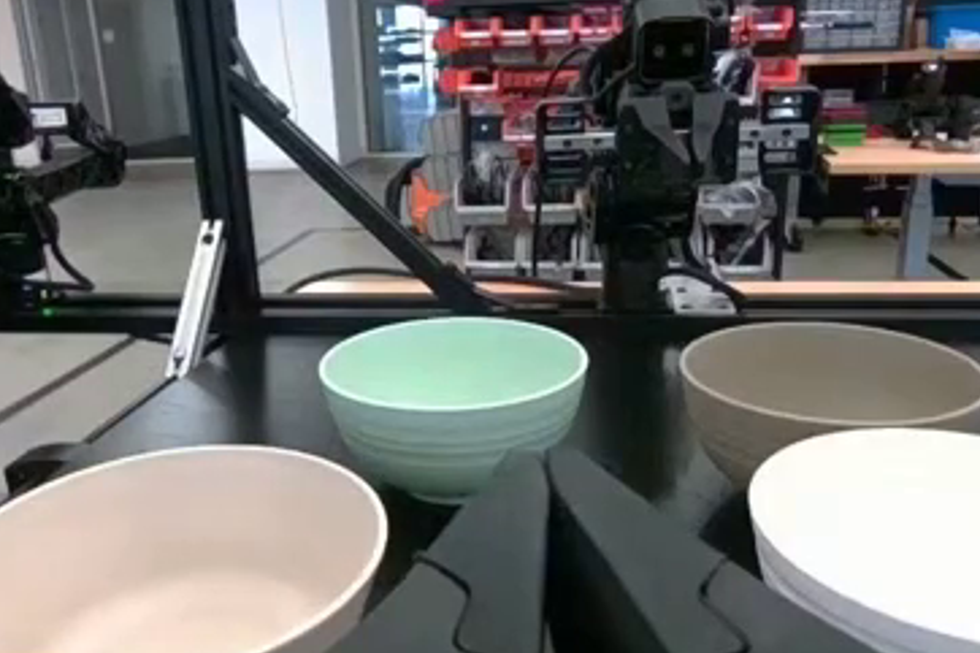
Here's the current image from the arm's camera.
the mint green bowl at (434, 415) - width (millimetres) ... 132
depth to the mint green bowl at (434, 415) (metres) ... 0.434
